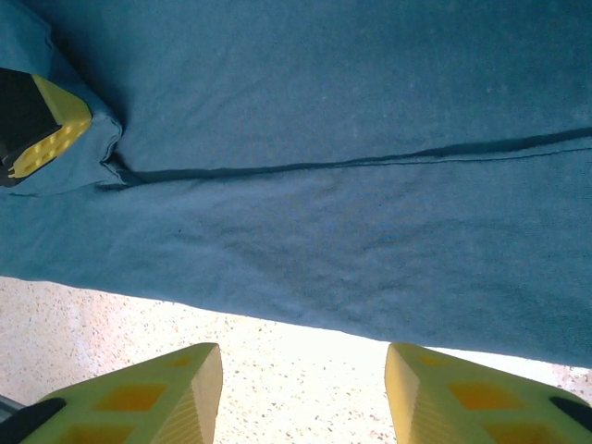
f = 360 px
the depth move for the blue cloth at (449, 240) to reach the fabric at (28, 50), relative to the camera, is farther
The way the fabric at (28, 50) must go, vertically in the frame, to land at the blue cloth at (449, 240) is down.
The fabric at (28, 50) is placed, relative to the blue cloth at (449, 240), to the left in this shot.
